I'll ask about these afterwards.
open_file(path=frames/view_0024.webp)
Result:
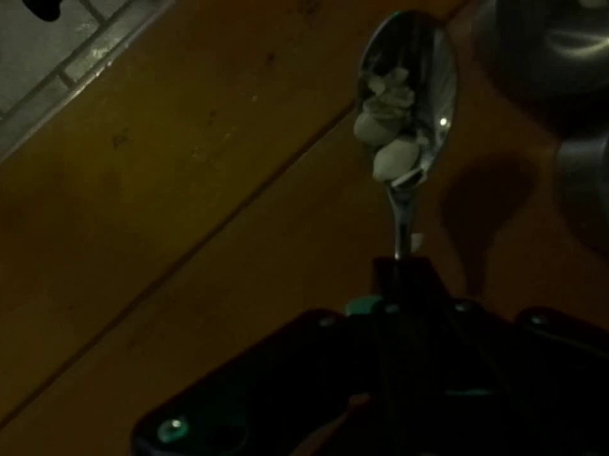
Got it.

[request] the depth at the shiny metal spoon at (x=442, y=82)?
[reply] 6.3 inches
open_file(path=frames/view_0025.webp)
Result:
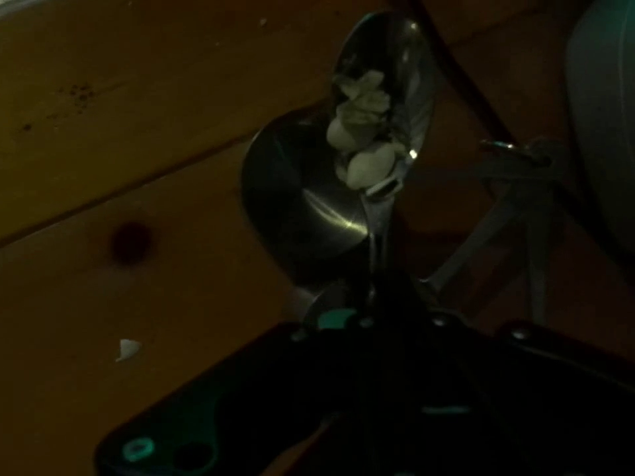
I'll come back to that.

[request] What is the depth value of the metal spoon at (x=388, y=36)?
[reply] 6.4 inches
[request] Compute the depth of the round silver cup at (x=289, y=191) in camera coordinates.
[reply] 8.0 inches
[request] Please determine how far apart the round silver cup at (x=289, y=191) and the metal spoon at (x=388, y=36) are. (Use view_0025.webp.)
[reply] 2.8 inches
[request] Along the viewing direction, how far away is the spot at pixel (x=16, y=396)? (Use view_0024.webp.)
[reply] 8.3 inches
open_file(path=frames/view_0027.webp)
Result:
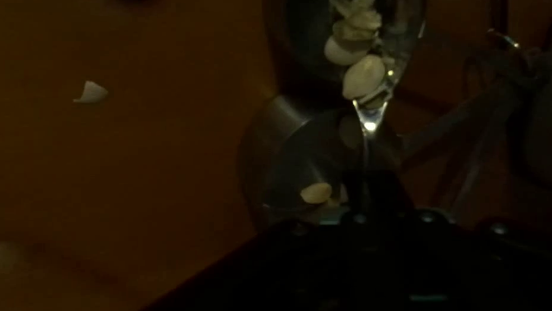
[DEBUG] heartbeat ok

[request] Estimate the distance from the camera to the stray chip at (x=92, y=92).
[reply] 6.7 inches
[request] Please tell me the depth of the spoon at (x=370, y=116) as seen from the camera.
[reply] 6.5 inches
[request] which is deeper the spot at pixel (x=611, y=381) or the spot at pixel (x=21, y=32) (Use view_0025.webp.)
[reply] The spot at pixel (x=21, y=32)
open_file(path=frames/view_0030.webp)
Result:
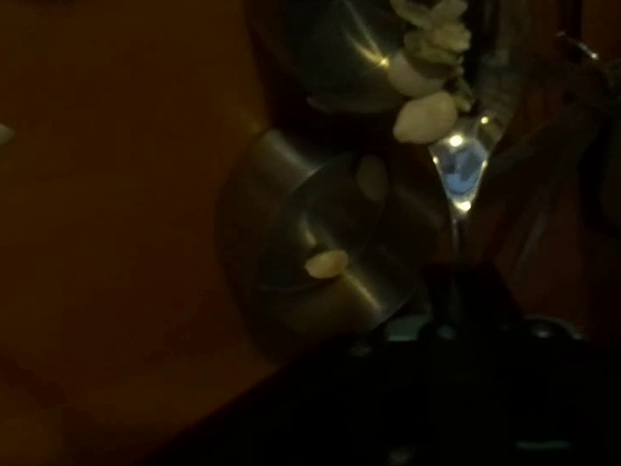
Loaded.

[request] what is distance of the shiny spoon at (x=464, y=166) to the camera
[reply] 6.2 inches
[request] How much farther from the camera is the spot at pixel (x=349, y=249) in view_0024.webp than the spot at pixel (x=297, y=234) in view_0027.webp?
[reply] 3.4 inches
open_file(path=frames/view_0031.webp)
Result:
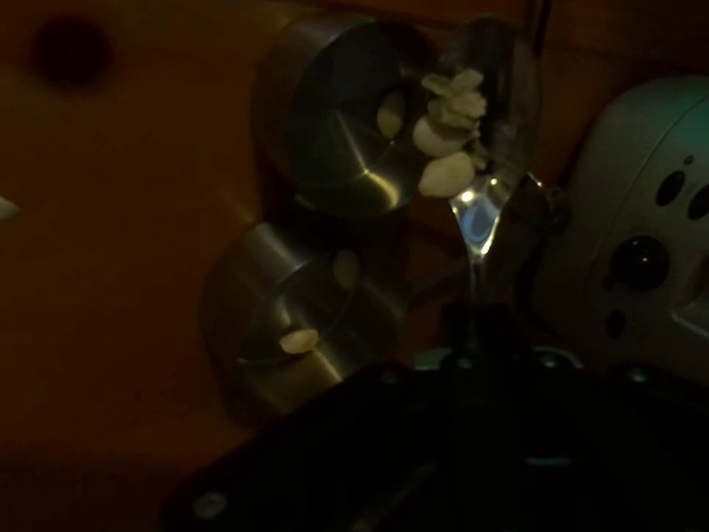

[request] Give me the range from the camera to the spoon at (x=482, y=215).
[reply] 6.2 inches
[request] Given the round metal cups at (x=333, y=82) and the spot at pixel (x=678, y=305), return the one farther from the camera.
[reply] The spot at pixel (x=678, y=305)
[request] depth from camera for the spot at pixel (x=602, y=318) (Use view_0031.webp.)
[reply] 10.4 inches
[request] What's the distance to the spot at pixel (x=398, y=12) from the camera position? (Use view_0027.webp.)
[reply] 6.4 inches
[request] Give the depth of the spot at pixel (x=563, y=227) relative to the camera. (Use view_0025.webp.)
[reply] 10.5 inches
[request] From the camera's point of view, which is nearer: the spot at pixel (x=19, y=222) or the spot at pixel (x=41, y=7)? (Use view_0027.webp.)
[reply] The spot at pixel (x=41, y=7)
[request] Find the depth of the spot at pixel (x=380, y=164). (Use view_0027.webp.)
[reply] 6.8 inches
